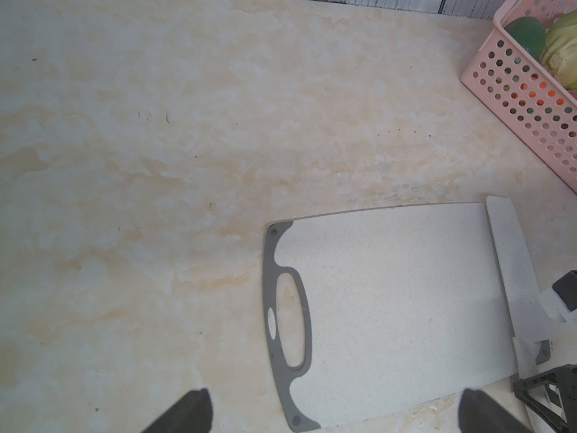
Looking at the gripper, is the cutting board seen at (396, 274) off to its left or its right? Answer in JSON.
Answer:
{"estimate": "right"}
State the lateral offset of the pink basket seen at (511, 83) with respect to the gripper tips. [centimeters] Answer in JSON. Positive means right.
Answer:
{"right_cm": 25}
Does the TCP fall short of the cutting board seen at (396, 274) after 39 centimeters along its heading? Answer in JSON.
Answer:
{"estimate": false}
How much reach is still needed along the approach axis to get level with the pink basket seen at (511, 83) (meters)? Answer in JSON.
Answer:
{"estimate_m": 0.35}
